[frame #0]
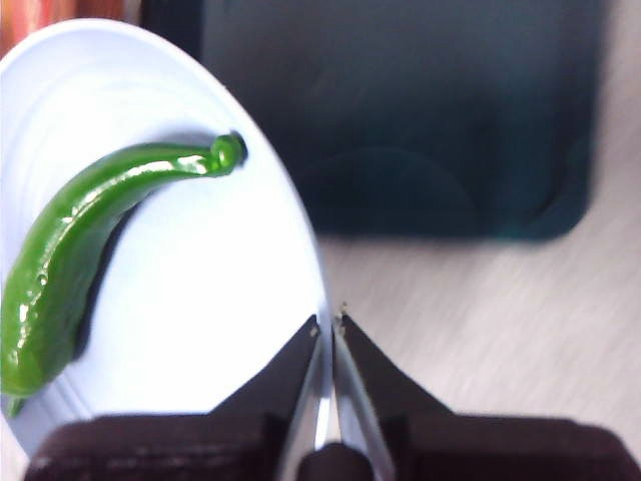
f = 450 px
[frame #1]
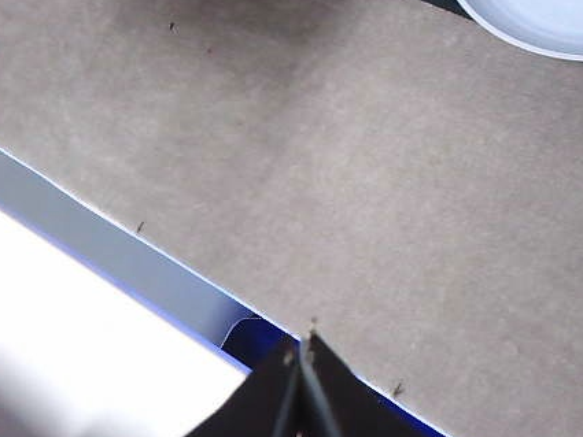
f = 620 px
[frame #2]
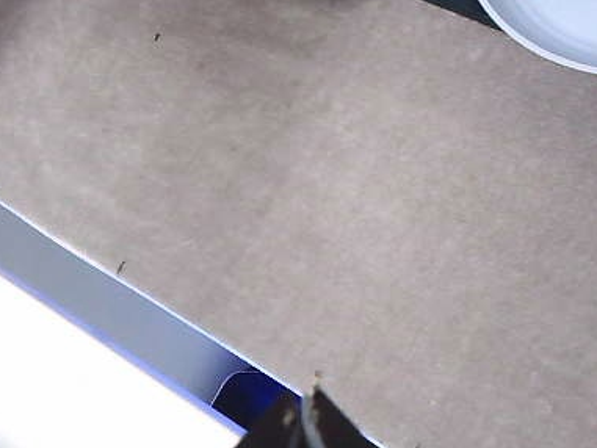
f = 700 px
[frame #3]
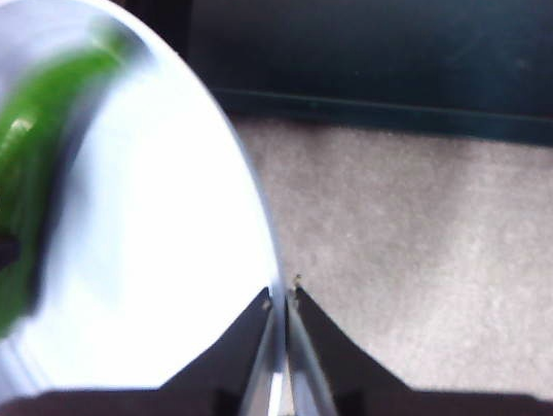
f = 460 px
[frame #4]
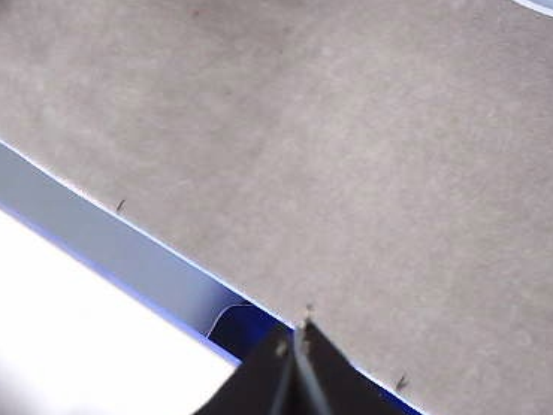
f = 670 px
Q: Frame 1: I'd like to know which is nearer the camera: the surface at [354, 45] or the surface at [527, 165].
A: surface at [527, 165]
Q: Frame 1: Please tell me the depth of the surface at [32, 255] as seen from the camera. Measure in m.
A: 0.488
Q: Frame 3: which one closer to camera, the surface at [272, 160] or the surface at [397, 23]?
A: surface at [397, 23]
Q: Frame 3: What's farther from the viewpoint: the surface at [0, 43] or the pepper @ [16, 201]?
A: pepper @ [16, 201]
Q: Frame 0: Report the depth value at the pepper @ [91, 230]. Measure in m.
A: 0.174
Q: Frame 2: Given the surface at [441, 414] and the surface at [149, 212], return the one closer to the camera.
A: surface at [441, 414]
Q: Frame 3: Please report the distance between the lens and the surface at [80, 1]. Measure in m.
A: 0.137
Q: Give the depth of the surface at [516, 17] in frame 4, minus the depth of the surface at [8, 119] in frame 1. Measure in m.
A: -0.151
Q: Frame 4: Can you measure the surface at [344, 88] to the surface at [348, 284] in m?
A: 0.121
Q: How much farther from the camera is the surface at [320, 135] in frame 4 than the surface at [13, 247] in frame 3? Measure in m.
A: 0.222
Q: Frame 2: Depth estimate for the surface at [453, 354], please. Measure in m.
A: 0.365
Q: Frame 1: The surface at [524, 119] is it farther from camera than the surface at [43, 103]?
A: nope
